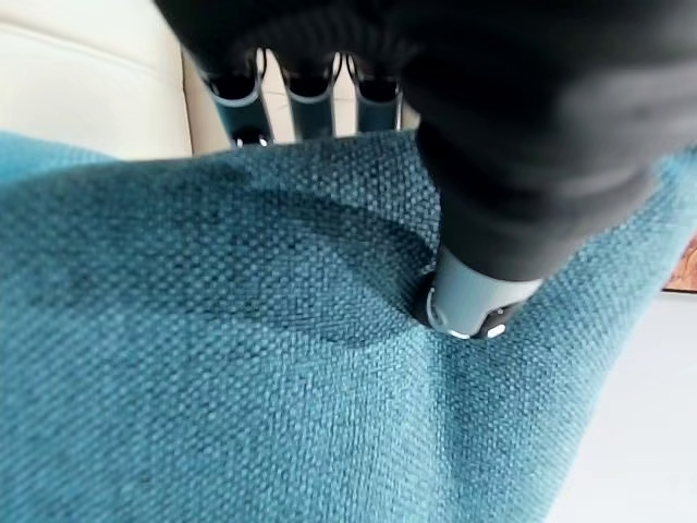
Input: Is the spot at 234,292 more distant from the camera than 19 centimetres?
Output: Nope
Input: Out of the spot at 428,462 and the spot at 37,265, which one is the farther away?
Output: spot at 428,462
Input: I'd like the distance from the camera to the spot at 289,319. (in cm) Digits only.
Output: 10.2
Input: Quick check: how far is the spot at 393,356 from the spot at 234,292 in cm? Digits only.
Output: 5.4
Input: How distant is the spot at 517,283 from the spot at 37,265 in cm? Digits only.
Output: 11.8
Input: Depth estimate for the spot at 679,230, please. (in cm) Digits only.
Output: 11.3
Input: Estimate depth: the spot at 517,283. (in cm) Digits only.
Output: 7.6
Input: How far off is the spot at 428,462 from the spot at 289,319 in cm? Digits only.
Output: 7.3
